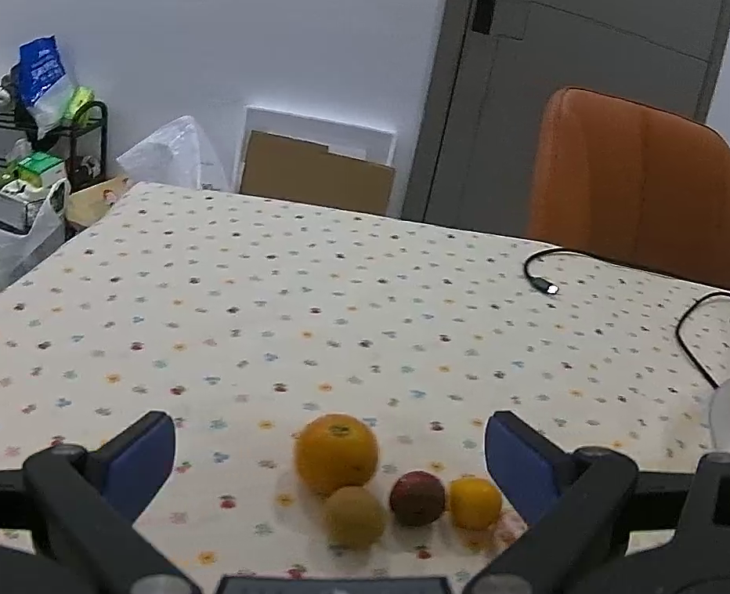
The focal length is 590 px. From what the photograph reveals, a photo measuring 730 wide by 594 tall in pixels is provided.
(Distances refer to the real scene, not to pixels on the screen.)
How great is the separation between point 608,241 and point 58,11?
178.6 cm

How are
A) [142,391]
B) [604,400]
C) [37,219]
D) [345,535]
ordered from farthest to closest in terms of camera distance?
[37,219]
[604,400]
[142,391]
[345,535]

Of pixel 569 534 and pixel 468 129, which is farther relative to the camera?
pixel 468 129

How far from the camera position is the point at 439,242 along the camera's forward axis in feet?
1.779

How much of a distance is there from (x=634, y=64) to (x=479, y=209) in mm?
684

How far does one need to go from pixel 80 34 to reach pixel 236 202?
1.523m

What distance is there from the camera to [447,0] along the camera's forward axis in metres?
1.508

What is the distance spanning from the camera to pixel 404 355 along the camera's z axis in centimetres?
37.4

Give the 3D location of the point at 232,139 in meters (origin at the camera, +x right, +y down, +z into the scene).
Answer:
(-0.413, -0.491, 1.748)

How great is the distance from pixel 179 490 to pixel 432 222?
5.404 feet

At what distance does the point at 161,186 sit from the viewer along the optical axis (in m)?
0.545

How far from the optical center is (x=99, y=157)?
177.2 centimetres

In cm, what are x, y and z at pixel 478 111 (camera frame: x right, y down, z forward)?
(34.2, -54.9, 165.9)

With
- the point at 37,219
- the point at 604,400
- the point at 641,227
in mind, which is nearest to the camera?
the point at 604,400

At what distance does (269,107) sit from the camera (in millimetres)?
1696

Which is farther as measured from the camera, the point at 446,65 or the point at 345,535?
the point at 446,65

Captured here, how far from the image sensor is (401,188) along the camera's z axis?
178.9 cm

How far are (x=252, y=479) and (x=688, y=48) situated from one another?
1.839 m

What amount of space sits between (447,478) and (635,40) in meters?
1.688

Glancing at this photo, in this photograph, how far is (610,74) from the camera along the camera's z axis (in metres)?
1.567

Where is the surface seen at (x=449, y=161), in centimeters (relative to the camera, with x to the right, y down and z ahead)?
(26.2, -41.1, 174.0)

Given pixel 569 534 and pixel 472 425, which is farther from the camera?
pixel 472 425

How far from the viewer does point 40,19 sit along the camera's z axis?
1.565m
